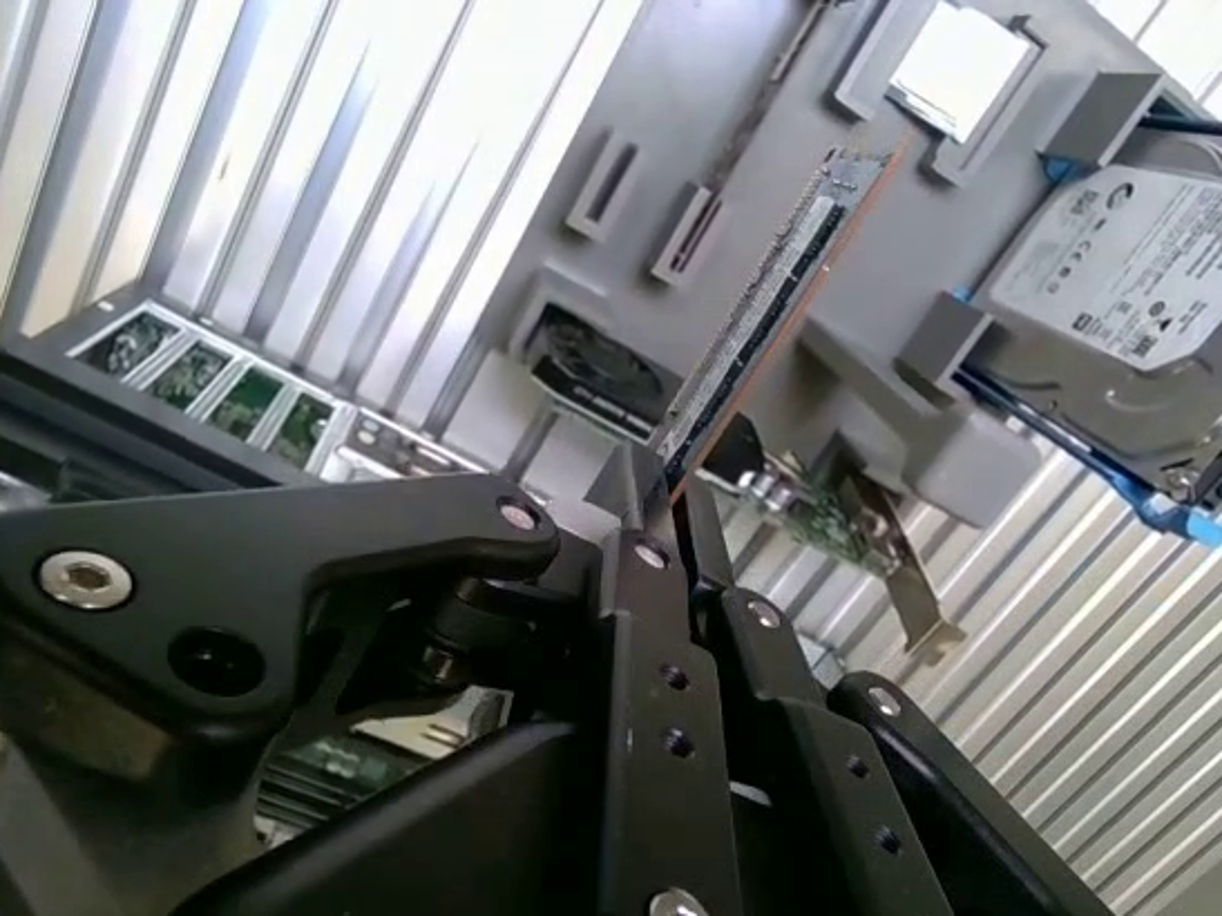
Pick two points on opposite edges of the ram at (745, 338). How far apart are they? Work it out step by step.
Actual size ≈ 5.8 cm
Endpoints: (664, 468), (861, 153)
Size in pixels = √((861 − 664)² + (468 − 153)²) = 372 px
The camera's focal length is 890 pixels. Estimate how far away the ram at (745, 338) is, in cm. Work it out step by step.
Depth = focal length × actual size ÷ size in pixels = 890 × 5.8 ÷ 372 = 13.9 cm
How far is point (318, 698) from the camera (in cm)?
9.2
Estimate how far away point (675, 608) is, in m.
0.11
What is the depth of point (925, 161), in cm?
33.7
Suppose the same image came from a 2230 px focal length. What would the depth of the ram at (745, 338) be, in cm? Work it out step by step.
Depth = focal length × actual size ÷ size in pixels = 2230 × 5.8 ÷ 372 = 34.8 cm
